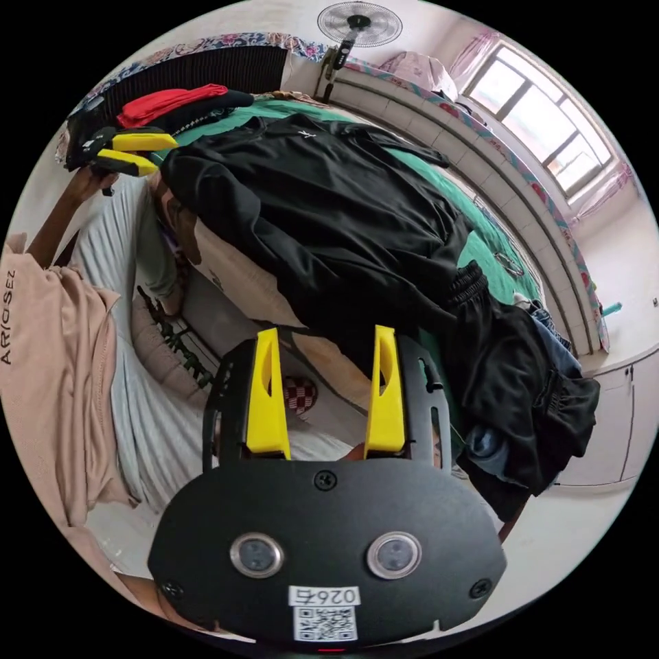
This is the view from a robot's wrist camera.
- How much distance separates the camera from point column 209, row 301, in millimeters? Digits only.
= 544
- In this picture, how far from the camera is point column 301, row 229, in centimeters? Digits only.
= 27.1
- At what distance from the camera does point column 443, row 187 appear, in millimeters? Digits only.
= 495
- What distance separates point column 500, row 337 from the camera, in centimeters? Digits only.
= 31.3
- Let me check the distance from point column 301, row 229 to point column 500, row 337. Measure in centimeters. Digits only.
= 43.6
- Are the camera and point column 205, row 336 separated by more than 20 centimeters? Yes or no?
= yes
